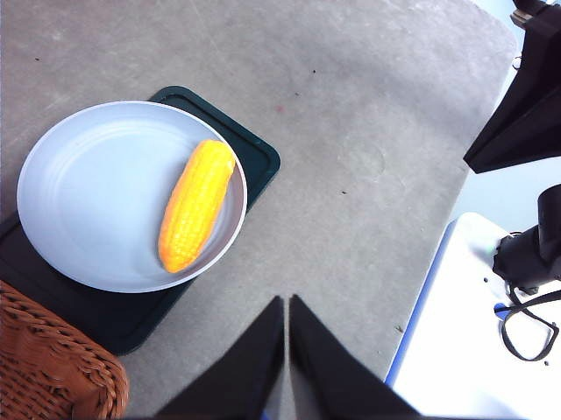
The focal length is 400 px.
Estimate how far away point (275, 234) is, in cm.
42.9
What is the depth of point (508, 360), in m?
0.431
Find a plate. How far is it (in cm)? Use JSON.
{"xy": [79, 202], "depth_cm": 38.4}
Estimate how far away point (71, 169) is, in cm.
39.6
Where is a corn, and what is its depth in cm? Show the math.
Position in the image: (195, 204)
Edges: (168, 271), (220, 142)
Size in pixels = √((220 - 168)² + (271 - 142)²) = 139 px
Physical size ≈ 14.2 cm
Distance from the camera = focal length × physical size / size in pixels = 400 × 14.2 / 139 = 40.9 cm
